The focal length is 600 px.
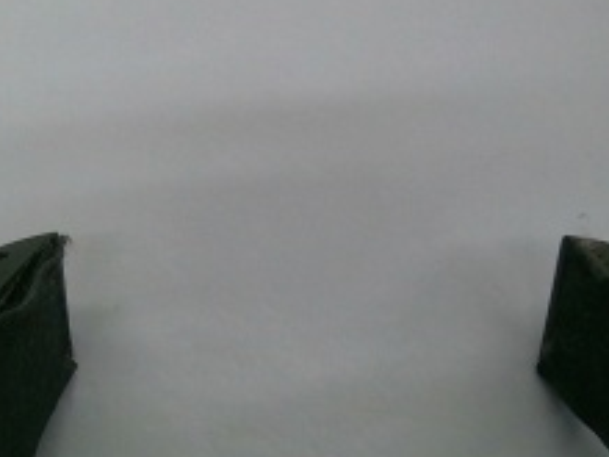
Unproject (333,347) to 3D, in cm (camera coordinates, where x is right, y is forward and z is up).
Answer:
(0.6, 12.6, -2.5)

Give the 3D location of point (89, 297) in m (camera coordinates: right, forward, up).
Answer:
(-0.042, 0.113, -0.013)

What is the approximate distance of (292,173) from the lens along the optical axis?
0.477 ft

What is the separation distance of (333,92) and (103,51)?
0.062m

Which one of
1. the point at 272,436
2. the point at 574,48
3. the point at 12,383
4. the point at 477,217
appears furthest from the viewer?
the point at 574,48

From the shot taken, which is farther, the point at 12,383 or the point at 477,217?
the point at 477,217

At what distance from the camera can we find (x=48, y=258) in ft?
0.300

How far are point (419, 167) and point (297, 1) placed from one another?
0.062 m

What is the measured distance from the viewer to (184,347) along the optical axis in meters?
0.123

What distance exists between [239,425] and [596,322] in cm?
6.6

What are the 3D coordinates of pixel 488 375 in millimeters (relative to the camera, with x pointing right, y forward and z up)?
(32, 108, -26)

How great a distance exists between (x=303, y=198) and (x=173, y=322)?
0.139ft

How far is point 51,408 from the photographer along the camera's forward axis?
0.088 m

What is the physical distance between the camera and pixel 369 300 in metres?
0.132

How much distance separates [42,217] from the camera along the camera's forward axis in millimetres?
122

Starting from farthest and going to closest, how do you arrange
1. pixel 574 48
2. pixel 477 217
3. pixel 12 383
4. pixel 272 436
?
1. pixel 574 48
2. pixel 477 217
3. pixel 272 436
4. pixel 12 383

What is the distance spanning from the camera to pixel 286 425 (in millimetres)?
117

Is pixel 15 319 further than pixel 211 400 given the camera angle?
No

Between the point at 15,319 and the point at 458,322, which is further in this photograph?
the point at 458,322

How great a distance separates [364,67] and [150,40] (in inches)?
2.26

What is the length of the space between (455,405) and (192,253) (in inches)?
2.49

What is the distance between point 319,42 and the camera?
165mm

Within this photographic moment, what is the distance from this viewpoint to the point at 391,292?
0.437 feet
